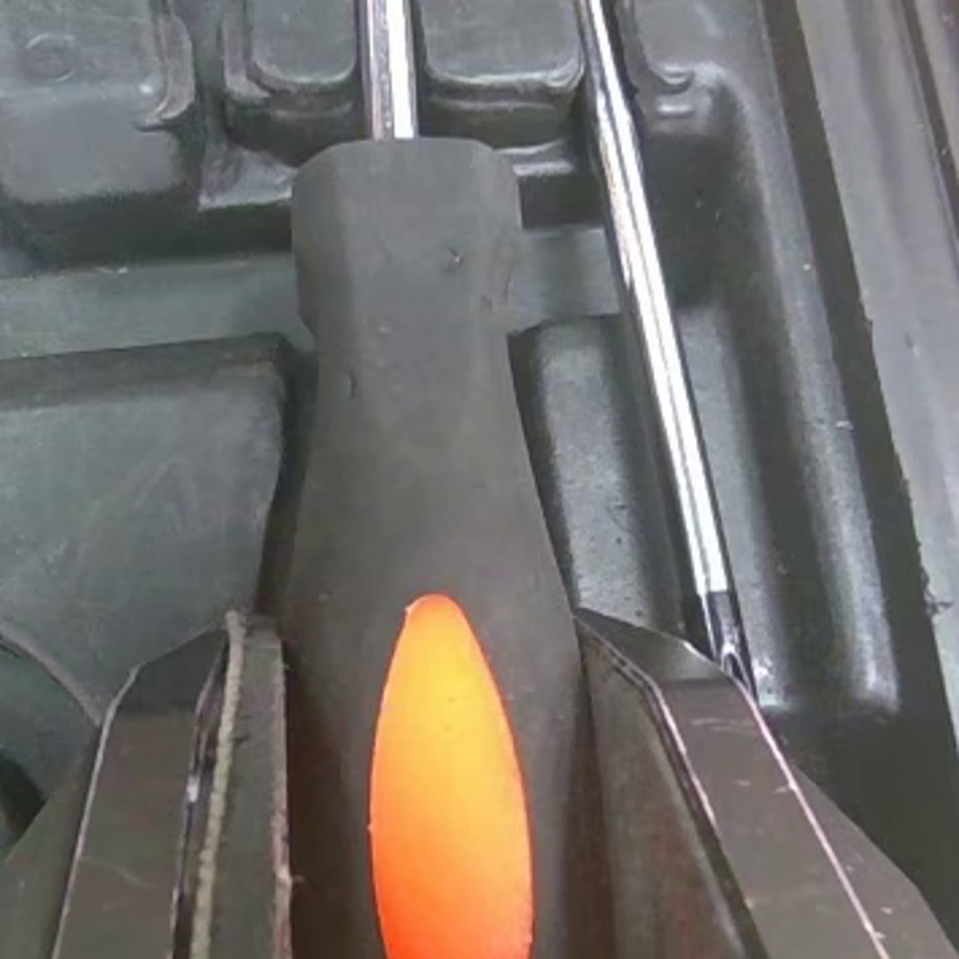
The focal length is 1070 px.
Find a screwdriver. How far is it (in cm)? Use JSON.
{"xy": [449, 787], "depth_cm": 7.4}
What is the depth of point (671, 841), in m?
0.070
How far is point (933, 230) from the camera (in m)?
0.109
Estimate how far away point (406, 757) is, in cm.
7.5
